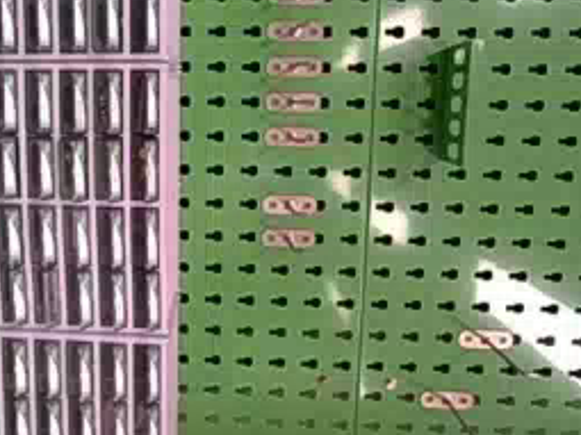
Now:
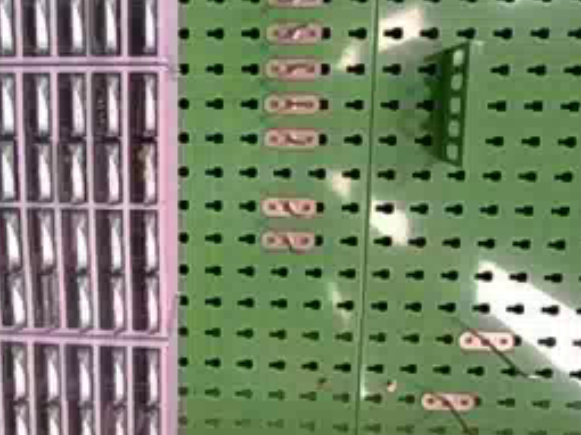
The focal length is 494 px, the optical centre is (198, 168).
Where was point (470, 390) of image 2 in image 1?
[469, 388]
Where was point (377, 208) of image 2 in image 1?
[377, 207]
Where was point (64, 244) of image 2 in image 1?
[65, 241]
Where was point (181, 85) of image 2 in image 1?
[182, 83]
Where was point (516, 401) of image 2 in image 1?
[515, 400]
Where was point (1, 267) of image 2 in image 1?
[2, 264]
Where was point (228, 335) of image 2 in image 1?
[229, 333]
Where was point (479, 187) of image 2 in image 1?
[480, 186]
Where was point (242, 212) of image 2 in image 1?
[243, 210]
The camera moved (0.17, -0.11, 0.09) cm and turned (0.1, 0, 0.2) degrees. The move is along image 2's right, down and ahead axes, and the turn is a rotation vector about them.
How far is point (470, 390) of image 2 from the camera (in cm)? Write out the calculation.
In image 1: (469, 388)
Lens distortion: small
Corrected for the turn = (469, 388) rotated by (-0.1, 0, -0.2) degrees = (470, 388)
Shift in y = 388 - 390 = -2 px, too small to triangulate
Depth: about 72.9 cm
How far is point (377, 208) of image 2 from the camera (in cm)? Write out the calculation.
In image 1: (377, 207)
Lens distortion: small
Corrected for the turn = (377, 207) rotated by (-0.1, 0, -0.2) degrees = (377, 207)
Shift in y = 207 - 208 = -1 px, too small to triangulate
Depth: about 74.1 cm
